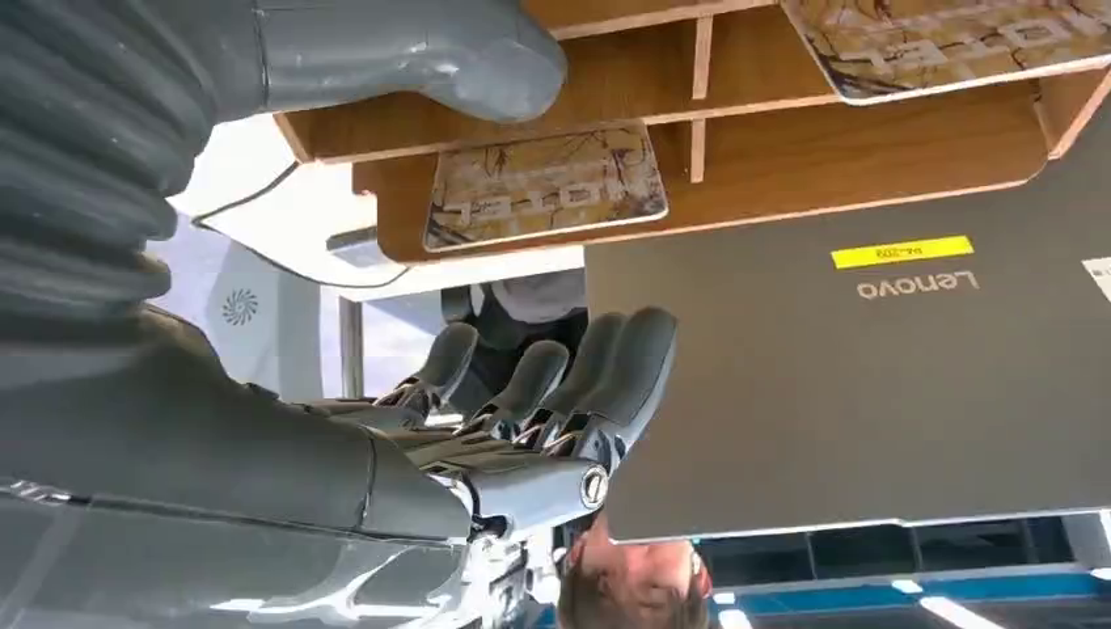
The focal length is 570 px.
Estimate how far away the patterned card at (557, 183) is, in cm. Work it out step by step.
Real size ≈ 5.5 cm
Edge pixels: (429, 203), (657, 169)
Apparent size = √((657 - 429)² + (203 - 169)²) = 231 px
Depth = focal length × real size / apparent size = 570 × 5.5 / 231 = 13.6 cm
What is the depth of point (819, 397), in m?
0.282
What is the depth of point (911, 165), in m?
0.160
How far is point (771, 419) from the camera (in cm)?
28.1
